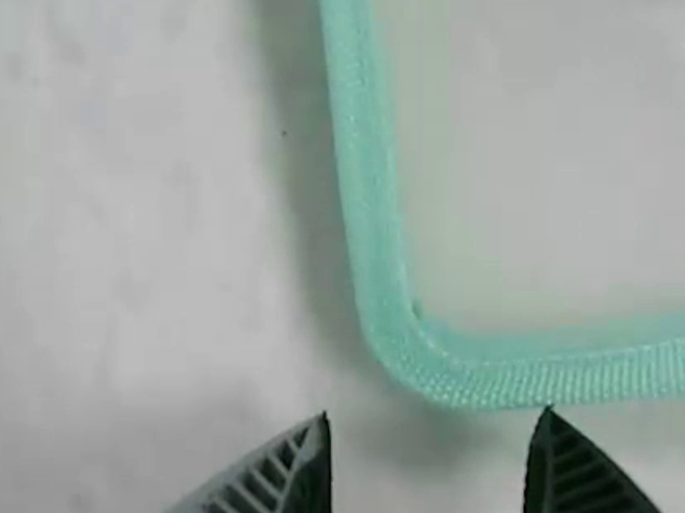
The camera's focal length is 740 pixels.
> Tell me how far into the scene the point at 79,454 sits, measured from the camera. Use cm. Leave out the unit.
16.7
> i need the depth for the point at 310,104
Use cm. Leave out the unit.
18.3
> How far is the point at 73,129 to the point at 68,58 in cm? Leave out the unit.
1.8
> What's the as-the-crow-flies distance from the point at 310,104 to the point at 69,252 in cm? Leave out the unit.
6.7
> If I'm looking through this camera, how far away is the point at 69,252 in cm? Leave out the unit.
17.7
